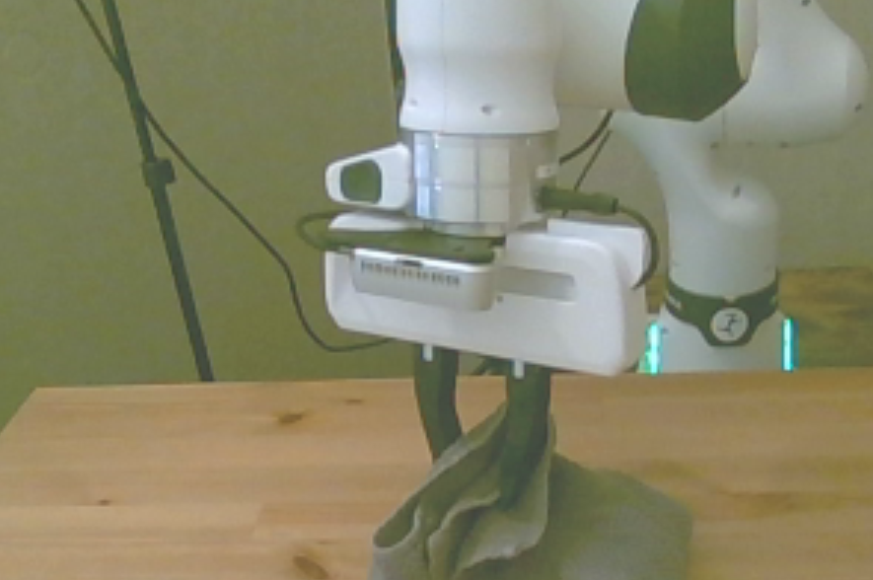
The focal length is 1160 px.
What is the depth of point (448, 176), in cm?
60.8
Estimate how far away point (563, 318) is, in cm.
63.4
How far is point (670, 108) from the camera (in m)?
0.649
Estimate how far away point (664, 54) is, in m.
0.623
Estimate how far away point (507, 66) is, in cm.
59.0
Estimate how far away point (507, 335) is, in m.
0.654
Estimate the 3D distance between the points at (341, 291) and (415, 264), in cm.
5.6
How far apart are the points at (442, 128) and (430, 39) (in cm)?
4.3
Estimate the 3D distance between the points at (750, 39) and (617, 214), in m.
0.130
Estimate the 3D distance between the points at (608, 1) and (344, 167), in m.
0.170
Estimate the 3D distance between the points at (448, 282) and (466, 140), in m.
0.090
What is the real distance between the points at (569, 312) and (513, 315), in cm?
3.5
